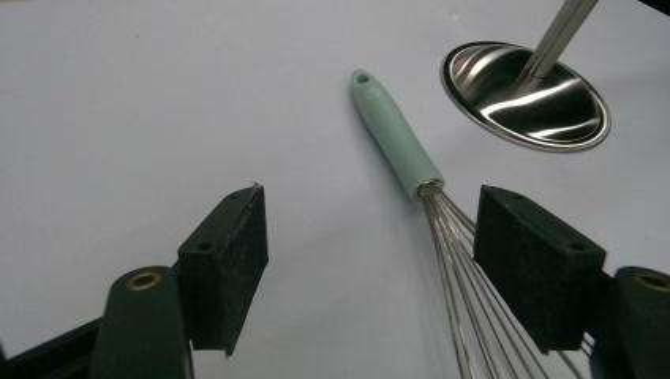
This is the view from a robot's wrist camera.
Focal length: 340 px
| camera-to-teal handle at (414,169) distance | 19.5 cm |
| the teal handle at (414,169) width (real) | 2.1 cm |
